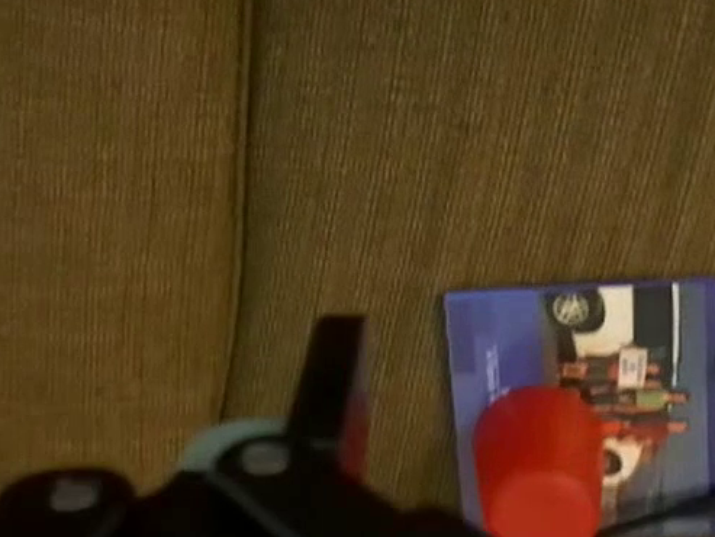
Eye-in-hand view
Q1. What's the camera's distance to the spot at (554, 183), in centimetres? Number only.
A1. 56.9

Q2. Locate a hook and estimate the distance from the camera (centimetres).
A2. no hook visible

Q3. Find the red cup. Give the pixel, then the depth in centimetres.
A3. (537, 466), 52.4 cm

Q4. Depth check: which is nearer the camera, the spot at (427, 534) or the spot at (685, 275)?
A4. spot at (427, 534)

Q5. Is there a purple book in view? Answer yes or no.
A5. yes

